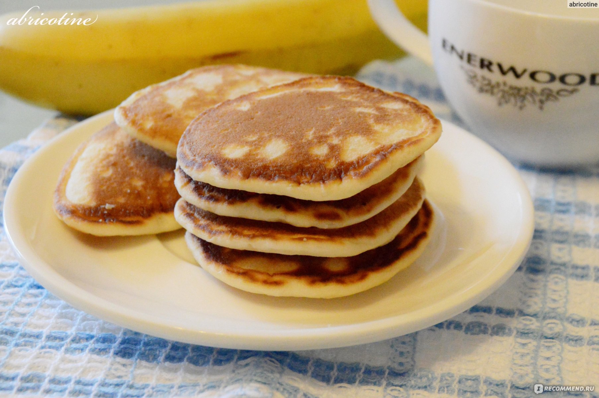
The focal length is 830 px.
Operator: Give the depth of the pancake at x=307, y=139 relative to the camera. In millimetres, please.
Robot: ~283 millimetres.
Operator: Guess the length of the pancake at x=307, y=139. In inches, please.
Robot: ~3.5 inches.
